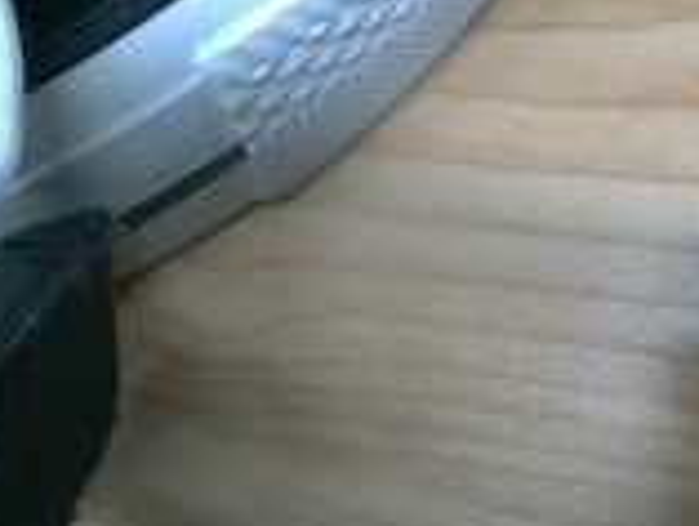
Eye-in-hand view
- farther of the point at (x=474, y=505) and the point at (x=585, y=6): point at (x=585, y=6)
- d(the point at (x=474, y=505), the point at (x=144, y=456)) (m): 0.036
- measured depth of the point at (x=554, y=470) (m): 0.106
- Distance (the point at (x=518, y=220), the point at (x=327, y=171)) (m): 0.024
